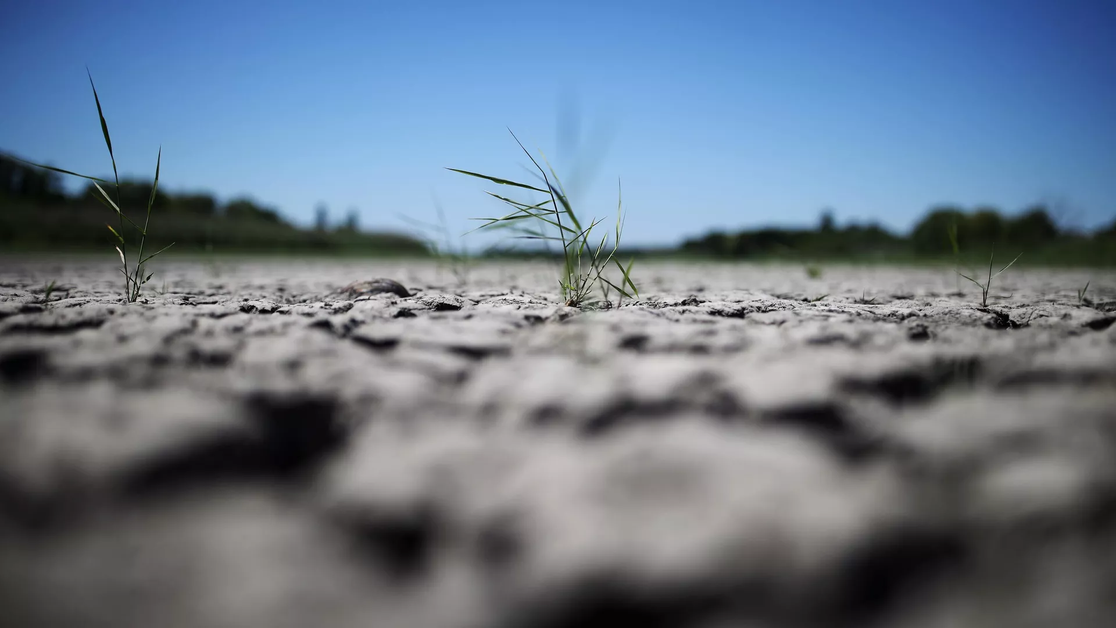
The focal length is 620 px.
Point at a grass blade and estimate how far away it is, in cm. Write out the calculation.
Position in the image: (104, 127)
Opposite edges: (87, 67), (118, 185)
Size in the image = sqrt((118 - 87)**2 + (185 - 67)**2) = 122 px
Actual size ~ 8.3 cm
Distance from the camera = focal length * actual size / size in the image = 620 * 8.3 / 122 = 42.2 cm
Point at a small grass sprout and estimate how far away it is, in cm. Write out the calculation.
Position in the image: (107, 200)
Opposite edges: (87, 68), (139, 296)
Size in the image = sqrt((139 - 87)**2 + (296 - 68)**2) = 234 px
Actual size ~ 17.6 cm
Distance from the camera = focal length * actual size / size in the image = 620 * 17.6 / 234 = 46.6 cm
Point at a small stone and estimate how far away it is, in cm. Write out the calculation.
Position in the image: (375, 287)
Opposite edges: (339, 291), (406, 288)
Size in the image = sqrt((406 - 339)**2 + (291 - 288)**2) = 67 px
Actual size ~ 5.9 cm
Distance from the camera = focal length * actual size / size in the image = 620 * 5.9 / 67 = 54.6 cm
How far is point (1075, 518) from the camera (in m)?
0.181
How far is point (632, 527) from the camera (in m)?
0.180
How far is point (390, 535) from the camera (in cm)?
18.5
